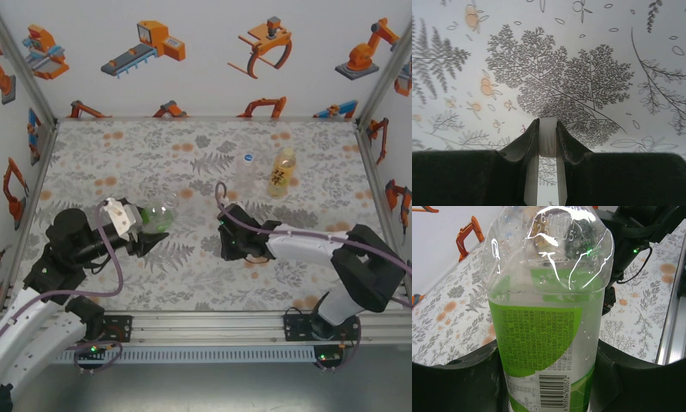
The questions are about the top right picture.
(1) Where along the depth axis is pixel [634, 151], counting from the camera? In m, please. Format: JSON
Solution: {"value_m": 0.144}
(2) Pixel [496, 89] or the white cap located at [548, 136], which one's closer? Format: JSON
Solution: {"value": "white cap located at [548, 136]"}
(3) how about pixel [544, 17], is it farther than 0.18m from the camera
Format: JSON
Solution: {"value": false}
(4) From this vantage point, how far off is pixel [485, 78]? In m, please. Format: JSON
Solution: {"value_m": 0.155}
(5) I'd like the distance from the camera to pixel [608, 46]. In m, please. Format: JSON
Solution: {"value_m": 0.119}
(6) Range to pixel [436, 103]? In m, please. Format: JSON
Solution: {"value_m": 0.182}
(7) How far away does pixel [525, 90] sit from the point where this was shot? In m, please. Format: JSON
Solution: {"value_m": 0.149}
